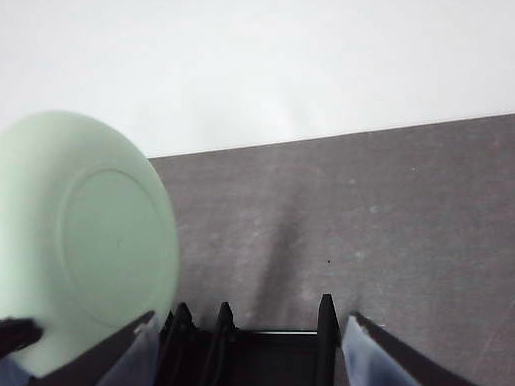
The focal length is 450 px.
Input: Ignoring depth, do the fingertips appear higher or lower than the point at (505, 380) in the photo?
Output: The fingertips are higher in the photo.
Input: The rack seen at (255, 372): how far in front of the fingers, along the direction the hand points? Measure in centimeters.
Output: Approx. 28.8 cm.
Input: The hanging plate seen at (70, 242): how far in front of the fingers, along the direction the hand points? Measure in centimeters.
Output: Approx. 16.6 cm.
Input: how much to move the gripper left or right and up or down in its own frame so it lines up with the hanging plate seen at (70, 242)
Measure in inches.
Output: You'd move 4.8 in left and 1.6 in down.
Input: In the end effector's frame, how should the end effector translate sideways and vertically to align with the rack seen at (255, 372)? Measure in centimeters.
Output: Shift 0.4 cm right and 24.4 cm down.
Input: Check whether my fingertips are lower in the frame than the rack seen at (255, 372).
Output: No.
